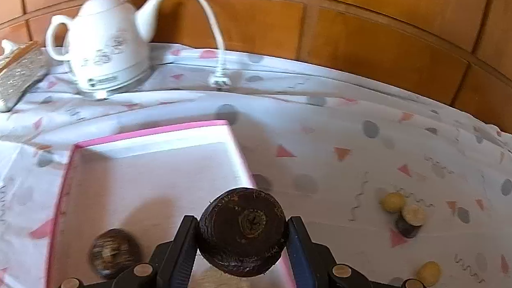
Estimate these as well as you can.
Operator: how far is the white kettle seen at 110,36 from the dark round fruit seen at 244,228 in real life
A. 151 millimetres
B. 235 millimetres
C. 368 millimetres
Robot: C.
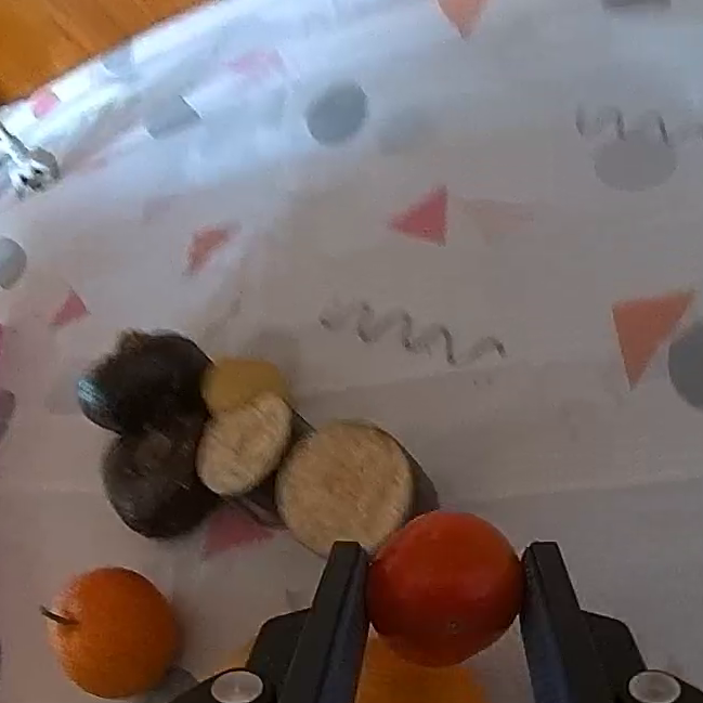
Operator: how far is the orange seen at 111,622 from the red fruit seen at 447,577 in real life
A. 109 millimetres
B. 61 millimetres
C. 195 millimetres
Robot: A.
